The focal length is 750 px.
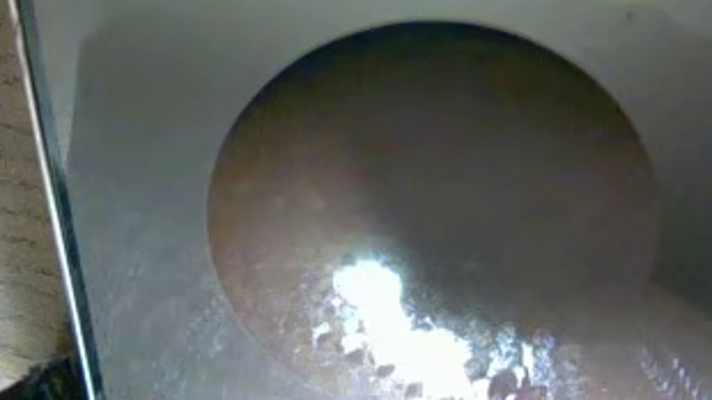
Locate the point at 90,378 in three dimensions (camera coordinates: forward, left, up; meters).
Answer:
(0.089, 0.030, -0.020)

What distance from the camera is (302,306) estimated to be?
81mm

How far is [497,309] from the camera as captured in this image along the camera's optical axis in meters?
0.08

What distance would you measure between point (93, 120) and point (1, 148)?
0.01m

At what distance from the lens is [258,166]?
0.07 meters

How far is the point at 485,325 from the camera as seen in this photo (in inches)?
3.15

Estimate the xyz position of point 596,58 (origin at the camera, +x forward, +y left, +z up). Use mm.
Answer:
(66, -22, 13)

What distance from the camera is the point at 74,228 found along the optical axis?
0.08 metres

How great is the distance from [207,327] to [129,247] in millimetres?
12

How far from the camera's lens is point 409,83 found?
0.223 feet

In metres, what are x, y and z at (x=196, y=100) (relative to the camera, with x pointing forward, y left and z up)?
(0.070, 0.015, 0.009)

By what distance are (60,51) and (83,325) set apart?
31mm

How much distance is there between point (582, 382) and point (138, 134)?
54 mm

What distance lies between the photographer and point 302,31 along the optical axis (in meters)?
0.07

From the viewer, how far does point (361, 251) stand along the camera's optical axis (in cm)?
7.7

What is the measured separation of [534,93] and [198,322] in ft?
0.14

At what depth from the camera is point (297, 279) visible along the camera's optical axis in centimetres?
7.9

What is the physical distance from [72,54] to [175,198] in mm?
17
